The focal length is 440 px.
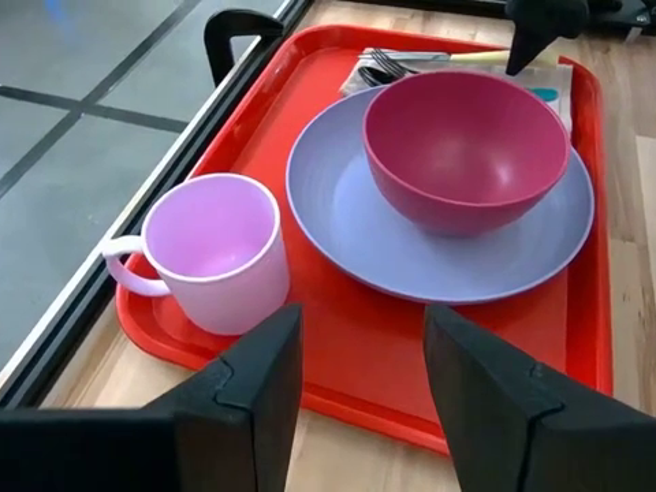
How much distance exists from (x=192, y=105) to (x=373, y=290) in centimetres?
184.8

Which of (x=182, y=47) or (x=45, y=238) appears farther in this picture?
(x=182, y=47)

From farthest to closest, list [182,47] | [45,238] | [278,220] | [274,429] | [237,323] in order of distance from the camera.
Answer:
[182,47] → [45,238] → [237,323] → [278,220] → [274,429]

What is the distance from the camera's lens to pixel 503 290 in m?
0.32

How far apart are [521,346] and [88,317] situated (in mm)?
322

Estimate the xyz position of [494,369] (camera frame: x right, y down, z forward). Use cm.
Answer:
(2.7, 2.0, 7.1)

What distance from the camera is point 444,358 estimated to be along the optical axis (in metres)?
0.09

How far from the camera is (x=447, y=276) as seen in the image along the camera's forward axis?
343 mm

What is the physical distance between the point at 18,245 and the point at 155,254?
5.137 feet

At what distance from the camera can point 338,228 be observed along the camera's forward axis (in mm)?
376

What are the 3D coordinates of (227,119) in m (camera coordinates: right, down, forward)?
(-0.106, -0.133, 0.468)

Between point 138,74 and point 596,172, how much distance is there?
2.22 meters

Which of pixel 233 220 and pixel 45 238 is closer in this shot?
pixel 233 220

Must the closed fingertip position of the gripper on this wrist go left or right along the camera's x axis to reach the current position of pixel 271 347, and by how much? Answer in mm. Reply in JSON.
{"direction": "left", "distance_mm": 21}

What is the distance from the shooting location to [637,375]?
299 millimetres

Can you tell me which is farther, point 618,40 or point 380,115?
point 618,40

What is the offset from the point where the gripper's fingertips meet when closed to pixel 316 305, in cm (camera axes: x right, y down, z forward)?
(-1.9, 2.5, 23.0)

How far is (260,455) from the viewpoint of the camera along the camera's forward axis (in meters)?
0.07

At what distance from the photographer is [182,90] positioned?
202.5 cm

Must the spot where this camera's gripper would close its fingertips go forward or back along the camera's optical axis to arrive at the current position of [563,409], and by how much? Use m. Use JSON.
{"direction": "back", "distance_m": 0.051}

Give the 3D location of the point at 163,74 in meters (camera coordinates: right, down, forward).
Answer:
(-0.788, -0.820, 2.118)

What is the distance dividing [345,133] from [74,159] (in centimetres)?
171.7

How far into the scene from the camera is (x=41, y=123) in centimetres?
193.3

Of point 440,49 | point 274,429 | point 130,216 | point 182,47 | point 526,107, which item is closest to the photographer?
point 274,429

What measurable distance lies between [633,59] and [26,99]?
2.39 m

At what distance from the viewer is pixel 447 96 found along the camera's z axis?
0.37 m

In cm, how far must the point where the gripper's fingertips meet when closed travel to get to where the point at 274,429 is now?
4.2
